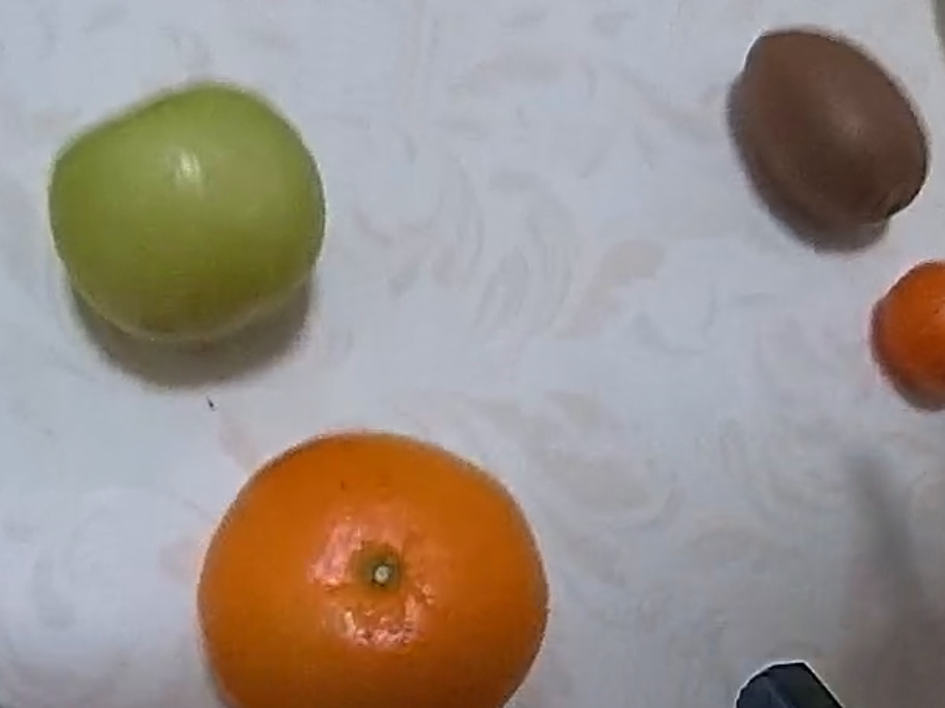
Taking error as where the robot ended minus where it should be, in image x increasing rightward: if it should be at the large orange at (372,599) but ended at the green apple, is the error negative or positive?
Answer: Negative
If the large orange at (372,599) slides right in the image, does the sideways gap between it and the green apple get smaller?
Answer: No
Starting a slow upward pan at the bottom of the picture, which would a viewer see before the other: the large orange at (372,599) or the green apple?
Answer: The large orange
